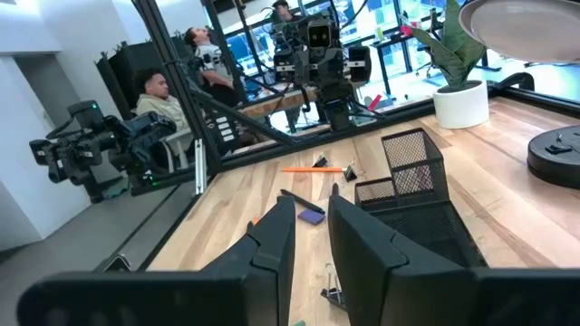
After going 70 centimetres forward, am I still short of the black pen at column 301, row 200? Return a boolean. Answer: false
